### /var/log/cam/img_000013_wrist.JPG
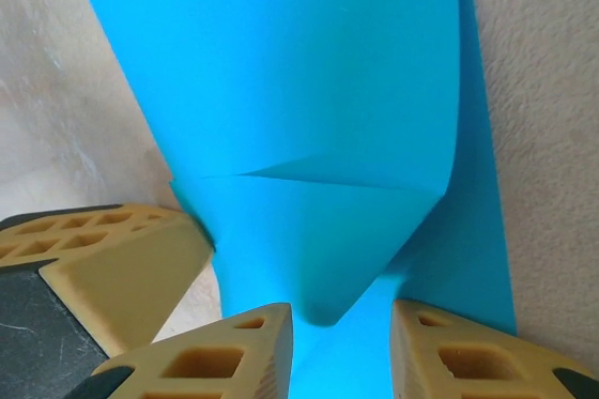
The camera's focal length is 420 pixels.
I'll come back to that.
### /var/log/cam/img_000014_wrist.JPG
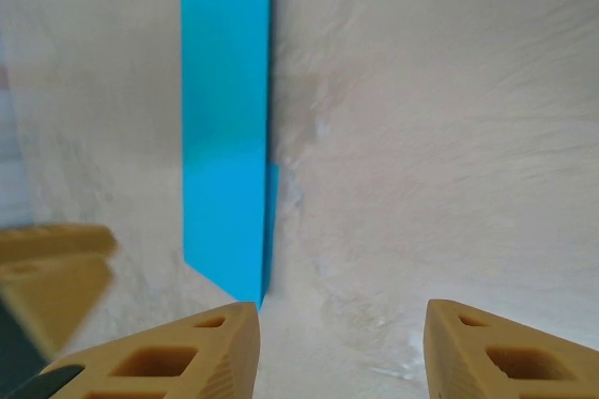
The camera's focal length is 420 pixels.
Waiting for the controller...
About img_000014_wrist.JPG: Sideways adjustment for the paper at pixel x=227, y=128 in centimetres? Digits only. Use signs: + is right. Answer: -7.6
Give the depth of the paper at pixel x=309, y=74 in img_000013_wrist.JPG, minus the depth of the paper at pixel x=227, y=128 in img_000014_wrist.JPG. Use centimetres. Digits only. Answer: -19.5
